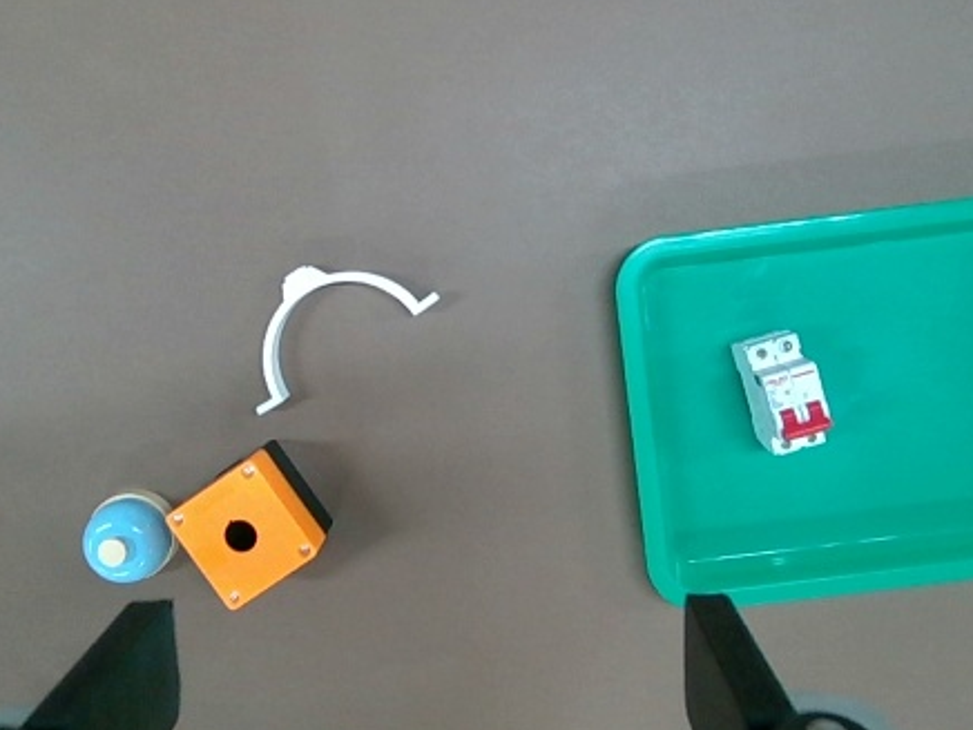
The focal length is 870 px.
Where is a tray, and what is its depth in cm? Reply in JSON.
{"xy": [951, 318], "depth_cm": 60.8}
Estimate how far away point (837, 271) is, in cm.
60.7
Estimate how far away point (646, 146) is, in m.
0.606
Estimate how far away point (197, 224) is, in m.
0.616
